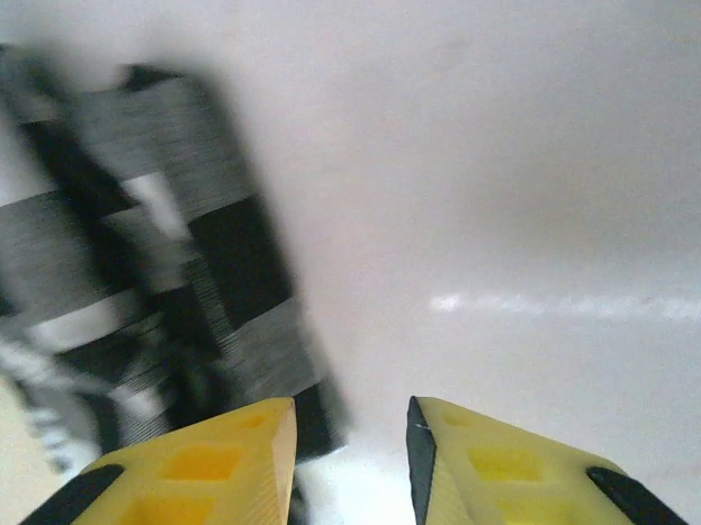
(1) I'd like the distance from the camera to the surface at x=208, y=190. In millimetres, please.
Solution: 139 millimetres
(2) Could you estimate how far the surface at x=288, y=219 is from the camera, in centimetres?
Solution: 14.4 centimetres
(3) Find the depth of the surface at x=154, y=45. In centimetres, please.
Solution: 13.6 centimetres
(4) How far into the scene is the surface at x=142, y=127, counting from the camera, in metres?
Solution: 0.133 metres
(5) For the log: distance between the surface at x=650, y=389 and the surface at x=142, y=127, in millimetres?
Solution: 156 millimetres
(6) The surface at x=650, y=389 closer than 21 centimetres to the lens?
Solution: yes
